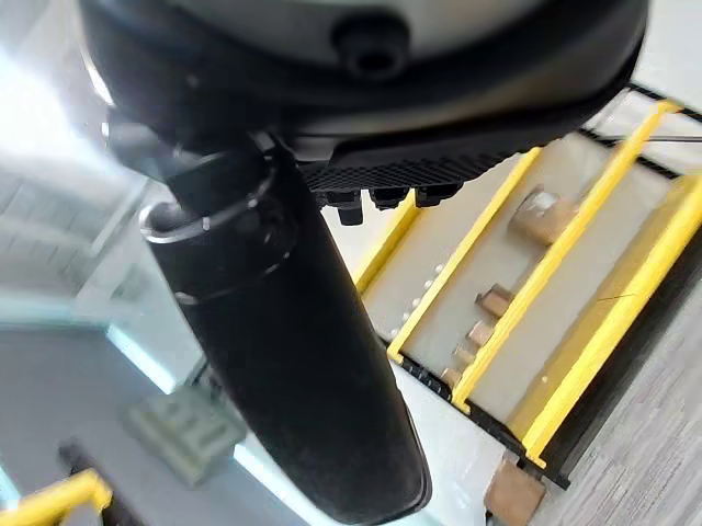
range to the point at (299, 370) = 2.7 in
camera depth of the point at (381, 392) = 3.0 in
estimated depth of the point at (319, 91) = 1.9 in
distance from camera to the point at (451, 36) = 1.7 in
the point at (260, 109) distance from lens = 2.1 in
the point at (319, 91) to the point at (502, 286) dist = 66.5 in
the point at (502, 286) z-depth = 61.7 in
